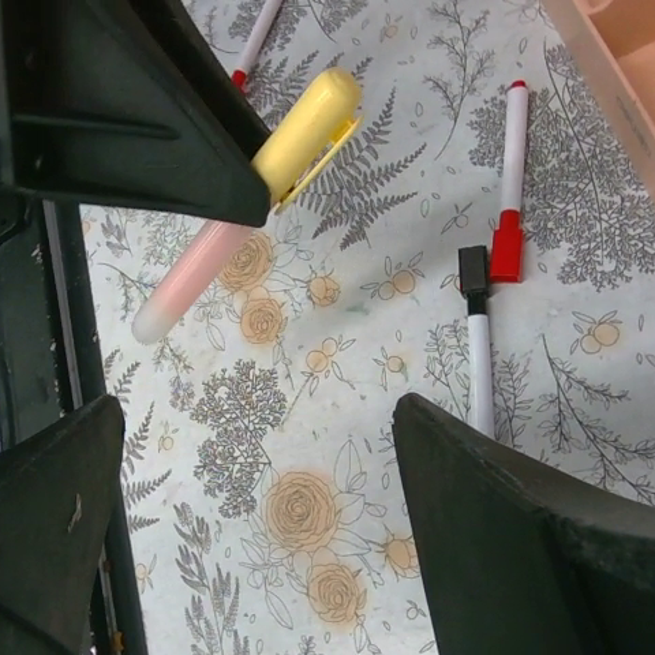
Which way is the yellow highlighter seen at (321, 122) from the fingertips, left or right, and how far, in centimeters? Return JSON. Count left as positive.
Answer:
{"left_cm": -1.8}
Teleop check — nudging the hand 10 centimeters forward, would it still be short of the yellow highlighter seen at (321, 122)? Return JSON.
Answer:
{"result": false}
